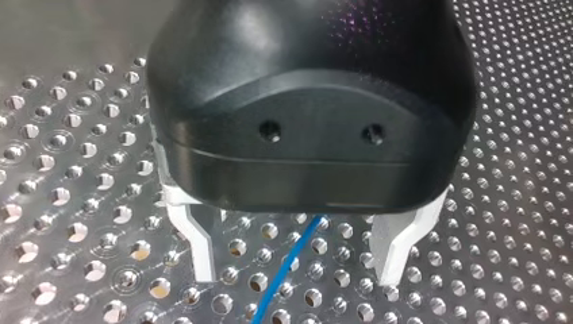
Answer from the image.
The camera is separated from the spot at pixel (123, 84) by 0.220 metres.
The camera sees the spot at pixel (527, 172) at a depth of 0.274 metres.
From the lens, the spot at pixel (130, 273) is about 0.184 metres away.
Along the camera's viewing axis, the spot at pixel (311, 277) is 0.206 metres out.
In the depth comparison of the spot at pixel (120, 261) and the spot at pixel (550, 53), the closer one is the spot at pixel (120, 261).
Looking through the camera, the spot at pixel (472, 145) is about 0.269 metres away.
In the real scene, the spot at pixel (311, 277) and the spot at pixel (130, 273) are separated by 0.085 metres, point to point.
